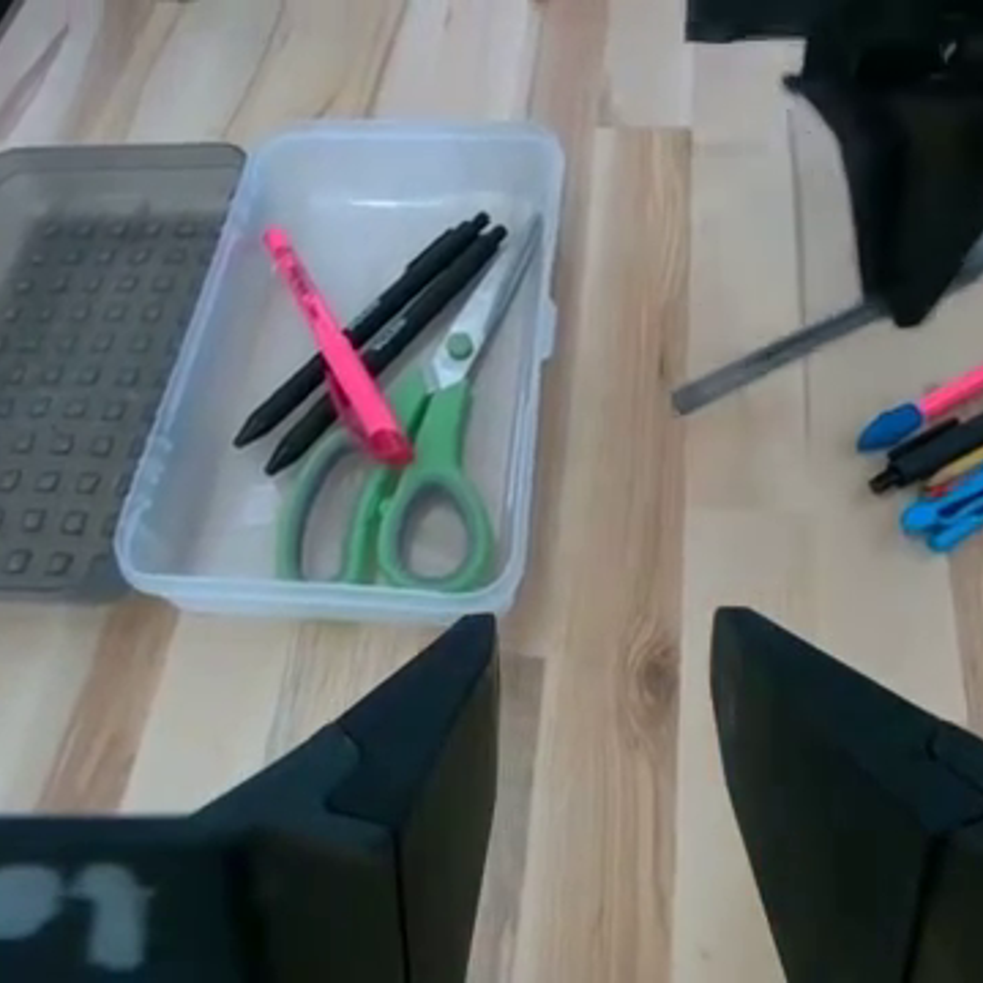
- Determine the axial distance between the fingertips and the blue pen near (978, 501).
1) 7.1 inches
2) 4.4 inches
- 1
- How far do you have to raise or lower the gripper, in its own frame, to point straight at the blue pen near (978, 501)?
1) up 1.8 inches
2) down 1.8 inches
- 2
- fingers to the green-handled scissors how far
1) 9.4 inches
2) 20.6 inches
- 1
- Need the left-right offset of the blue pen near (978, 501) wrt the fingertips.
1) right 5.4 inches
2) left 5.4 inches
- 1
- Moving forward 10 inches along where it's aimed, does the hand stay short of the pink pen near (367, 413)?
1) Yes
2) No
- 2
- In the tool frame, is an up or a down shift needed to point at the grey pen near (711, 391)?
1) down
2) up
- 1
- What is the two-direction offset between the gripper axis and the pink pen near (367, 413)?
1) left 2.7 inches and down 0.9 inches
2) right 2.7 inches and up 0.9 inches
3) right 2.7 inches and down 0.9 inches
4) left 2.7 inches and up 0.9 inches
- 1
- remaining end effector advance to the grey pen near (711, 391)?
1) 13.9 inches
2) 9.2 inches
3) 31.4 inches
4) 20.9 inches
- 2
